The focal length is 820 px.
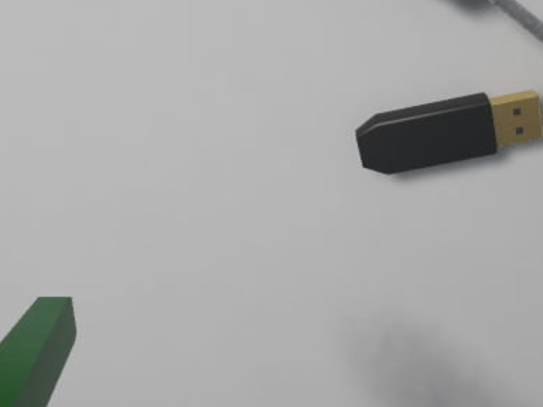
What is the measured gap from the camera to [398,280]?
23.6 cm

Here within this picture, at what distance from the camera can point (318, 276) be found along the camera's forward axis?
0.237 m

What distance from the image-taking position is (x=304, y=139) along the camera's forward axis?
8.51 inches

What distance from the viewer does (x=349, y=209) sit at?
0.226 meters

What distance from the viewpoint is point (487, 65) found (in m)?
0.203

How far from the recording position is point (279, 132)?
21.6cm

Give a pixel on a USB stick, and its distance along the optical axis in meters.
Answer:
(447, 130), 0.205 meters
